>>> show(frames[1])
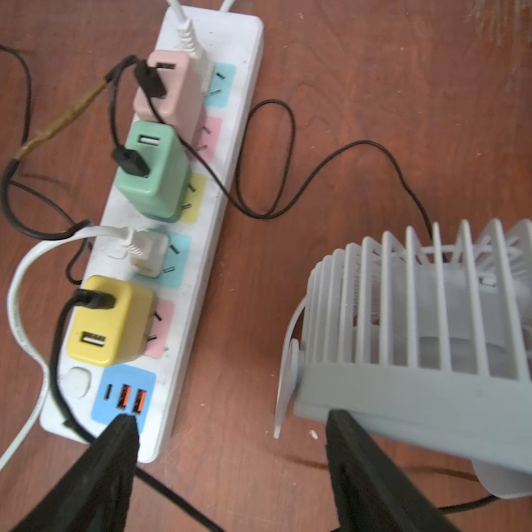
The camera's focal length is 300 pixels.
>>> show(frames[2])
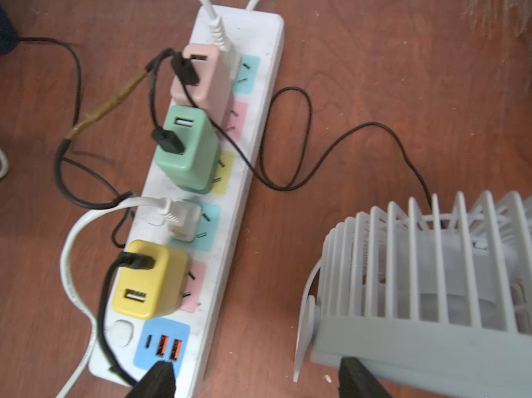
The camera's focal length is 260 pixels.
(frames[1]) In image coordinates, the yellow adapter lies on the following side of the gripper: left.
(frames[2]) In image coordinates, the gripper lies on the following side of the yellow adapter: right.
